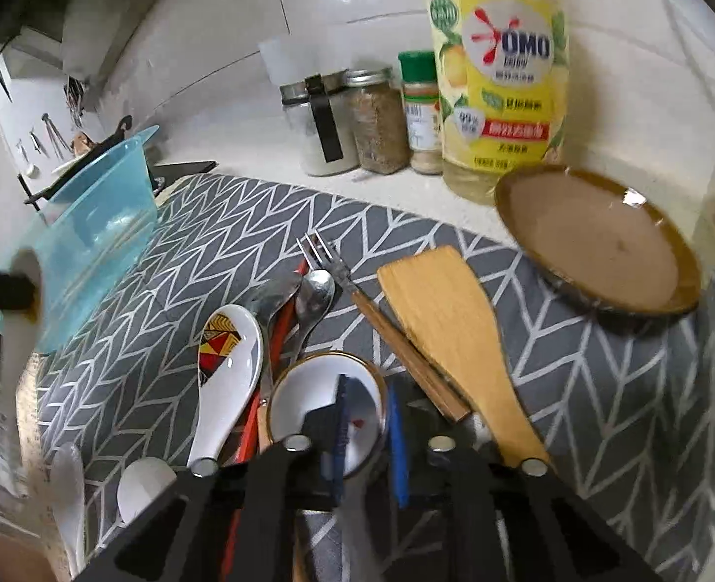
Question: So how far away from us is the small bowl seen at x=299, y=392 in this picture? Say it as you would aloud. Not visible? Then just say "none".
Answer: Twelve centimetres

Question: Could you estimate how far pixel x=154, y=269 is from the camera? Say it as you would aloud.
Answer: Twenty-five centimetres

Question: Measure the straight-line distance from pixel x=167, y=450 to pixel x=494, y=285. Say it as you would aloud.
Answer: Twenty centimetres

